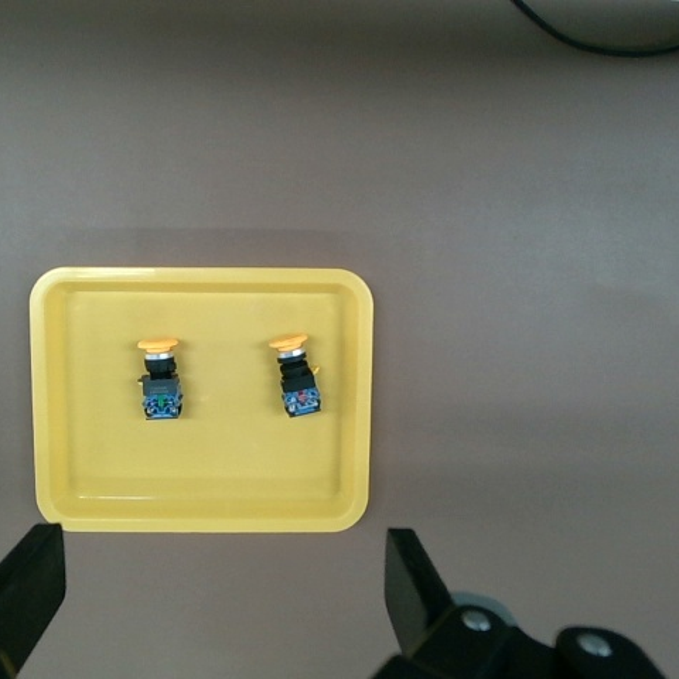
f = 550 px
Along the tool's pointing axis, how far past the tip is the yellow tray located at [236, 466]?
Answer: 40.1 cm
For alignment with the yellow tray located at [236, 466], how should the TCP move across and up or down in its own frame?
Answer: left: 1.7 cm; down: 11.8 cm
